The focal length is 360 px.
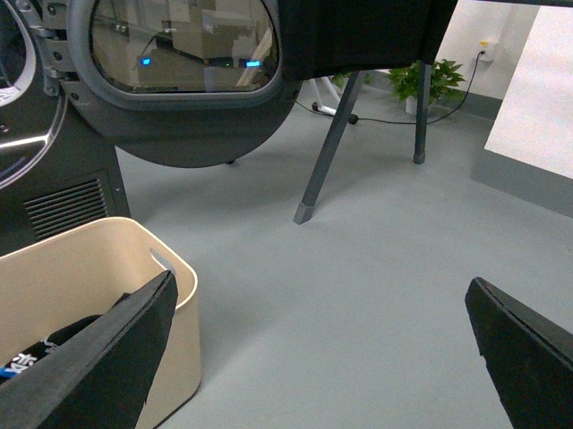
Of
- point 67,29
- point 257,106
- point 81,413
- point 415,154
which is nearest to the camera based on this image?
point 81,413

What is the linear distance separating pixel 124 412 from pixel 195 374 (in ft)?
1.726

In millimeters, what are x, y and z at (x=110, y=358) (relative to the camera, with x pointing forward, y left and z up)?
(69, 34, -27)

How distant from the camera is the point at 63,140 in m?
0.752

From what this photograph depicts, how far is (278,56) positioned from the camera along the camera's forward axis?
2.682 feet

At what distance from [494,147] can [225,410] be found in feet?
4.507

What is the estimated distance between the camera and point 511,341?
0.083 meters

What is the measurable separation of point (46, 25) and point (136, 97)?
183 mm

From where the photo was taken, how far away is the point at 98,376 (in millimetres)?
66

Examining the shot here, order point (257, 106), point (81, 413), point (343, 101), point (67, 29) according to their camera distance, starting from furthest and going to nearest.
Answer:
point (343, 101)
point (257, 106)
point (67, 29)
point (81, 413)

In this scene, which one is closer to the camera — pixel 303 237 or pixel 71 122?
pixel 71 122

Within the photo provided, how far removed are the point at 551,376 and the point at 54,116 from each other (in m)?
0.883

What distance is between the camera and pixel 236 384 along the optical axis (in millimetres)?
631

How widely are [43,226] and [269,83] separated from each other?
593 mm

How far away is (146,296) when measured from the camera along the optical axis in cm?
8.6

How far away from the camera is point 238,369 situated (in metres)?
0.656

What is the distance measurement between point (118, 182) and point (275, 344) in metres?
0.526

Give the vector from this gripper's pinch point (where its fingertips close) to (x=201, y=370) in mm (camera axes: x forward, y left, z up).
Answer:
(542, 163, -255)

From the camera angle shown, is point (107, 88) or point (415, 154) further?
point (415, 154)

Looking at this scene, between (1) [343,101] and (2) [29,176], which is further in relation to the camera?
(1) [343,101]

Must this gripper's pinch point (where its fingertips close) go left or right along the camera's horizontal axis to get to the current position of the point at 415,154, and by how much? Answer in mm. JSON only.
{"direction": "right", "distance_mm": 544}

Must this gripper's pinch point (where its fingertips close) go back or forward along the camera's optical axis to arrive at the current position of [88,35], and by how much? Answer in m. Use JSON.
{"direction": "forward", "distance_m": 0.537}

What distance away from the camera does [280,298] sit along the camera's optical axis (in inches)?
32.51

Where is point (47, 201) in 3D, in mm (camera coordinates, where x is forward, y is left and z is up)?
(775, 521, 40)

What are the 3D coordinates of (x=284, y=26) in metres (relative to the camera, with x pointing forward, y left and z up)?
(0.733, 0.004, 0.400)

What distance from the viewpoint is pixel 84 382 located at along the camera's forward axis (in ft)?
0.204

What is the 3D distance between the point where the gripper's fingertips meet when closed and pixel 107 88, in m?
0.725
